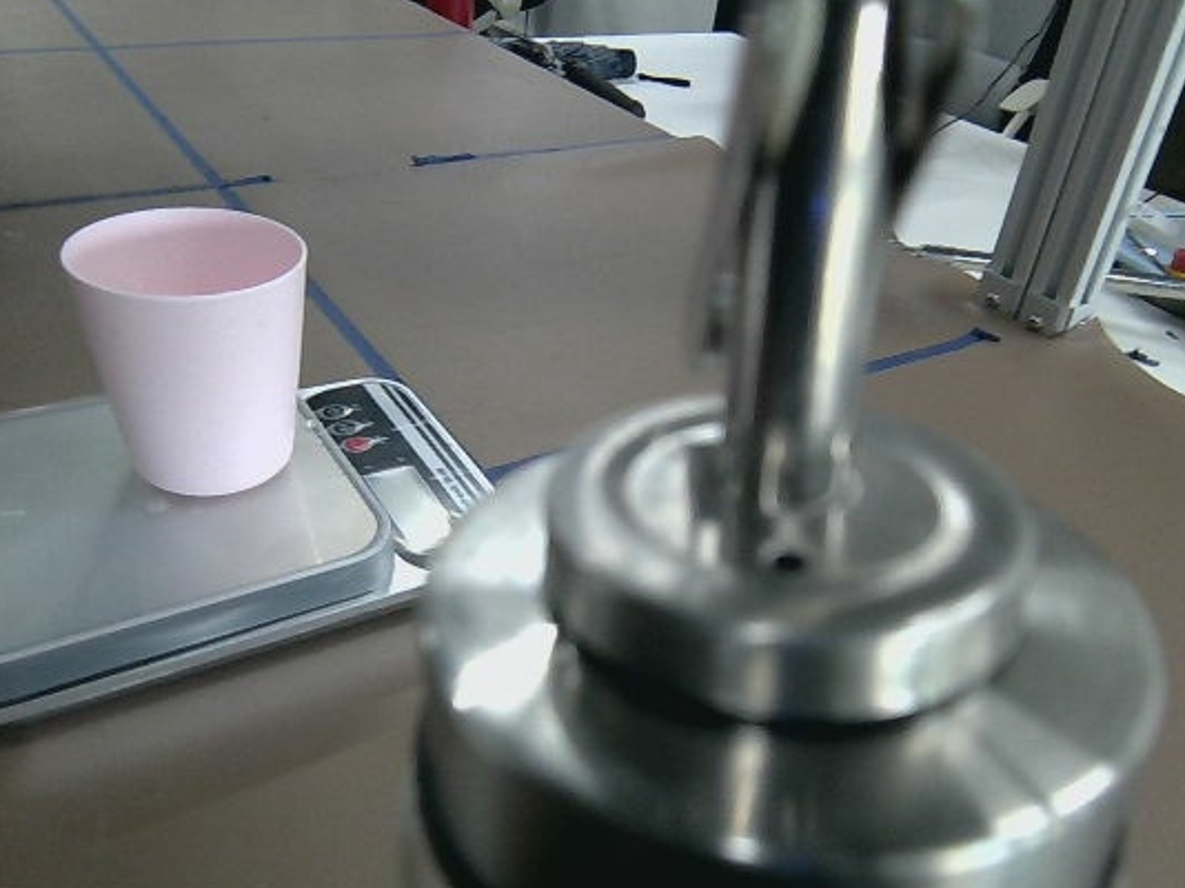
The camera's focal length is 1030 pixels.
[request] Should the cup go down or up in the frame in order to reach the scale at 69,584?
[reply] Down.
[request] Say right or left: which way should the scale at 69,584 move to be centred horizontally in this photo?
[reply] Right.
[request] Determine whether the cup must move left or right to become horizontally centred in the image.
[reply] Right.
